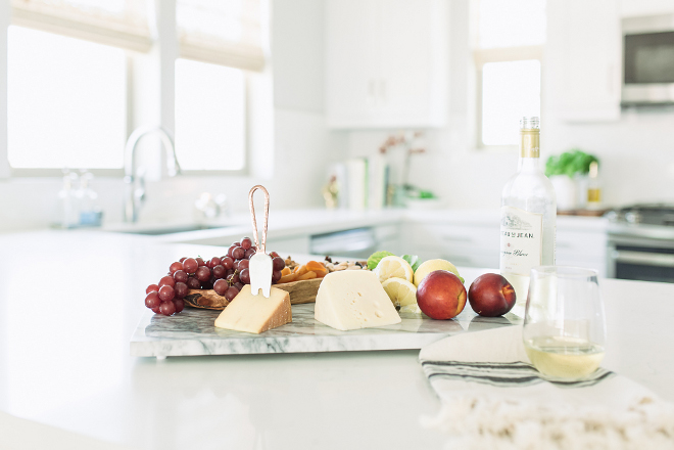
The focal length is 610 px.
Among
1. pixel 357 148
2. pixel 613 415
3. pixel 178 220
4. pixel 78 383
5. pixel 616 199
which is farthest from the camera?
pixel 357 148

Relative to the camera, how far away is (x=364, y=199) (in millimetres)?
3783

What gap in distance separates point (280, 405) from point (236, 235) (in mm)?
1843

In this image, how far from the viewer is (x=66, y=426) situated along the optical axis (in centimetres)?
56

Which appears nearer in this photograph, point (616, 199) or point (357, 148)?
point (616, 199)

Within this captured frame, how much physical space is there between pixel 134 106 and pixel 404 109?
1653 mm

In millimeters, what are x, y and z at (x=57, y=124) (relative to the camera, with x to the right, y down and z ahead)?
(-1220, -439, 2658)

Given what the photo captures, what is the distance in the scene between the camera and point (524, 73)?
12.7 ft

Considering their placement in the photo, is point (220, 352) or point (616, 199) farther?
point (616, 199)

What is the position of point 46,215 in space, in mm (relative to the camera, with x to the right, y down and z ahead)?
(-1184, -40, 2480)

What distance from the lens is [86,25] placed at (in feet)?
8.53

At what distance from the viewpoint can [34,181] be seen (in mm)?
2438

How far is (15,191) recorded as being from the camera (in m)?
2.37

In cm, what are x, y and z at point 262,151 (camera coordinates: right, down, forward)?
(-45, -45, 373)

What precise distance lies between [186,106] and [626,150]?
250 centimetres

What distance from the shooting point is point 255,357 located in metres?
0.78

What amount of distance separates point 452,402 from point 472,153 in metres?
3.59

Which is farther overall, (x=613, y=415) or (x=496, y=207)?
(x=496, y=207)

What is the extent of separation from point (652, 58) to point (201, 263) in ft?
9.58

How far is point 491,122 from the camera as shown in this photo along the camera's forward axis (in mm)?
4012

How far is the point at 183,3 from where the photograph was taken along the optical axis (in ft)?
10.1

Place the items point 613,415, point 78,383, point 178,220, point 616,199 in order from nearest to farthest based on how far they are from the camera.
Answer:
point 613,415, point 78,383, point 178,220, point 616,199

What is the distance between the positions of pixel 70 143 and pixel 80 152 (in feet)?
0.21
